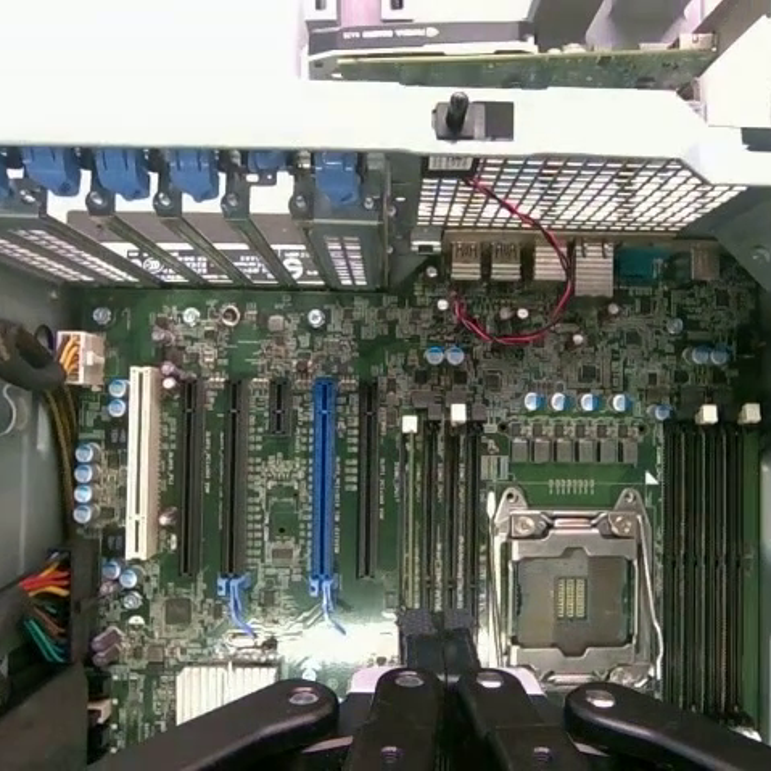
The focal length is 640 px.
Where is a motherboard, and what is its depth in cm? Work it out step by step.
Pixel: (314, 465)
Edges: (79, 520), (669, 465)
Span in the image = sqrt((669 - 79)^2 + (520 - 465)^2) = 593 px
Physical span ≈ 27.9 cm
Depth = focal length * physical span / span in the image = 640 * 27.9 / 593 = 30.1 cm
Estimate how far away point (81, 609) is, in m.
0.275
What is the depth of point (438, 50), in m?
0.243
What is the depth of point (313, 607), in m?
0.299
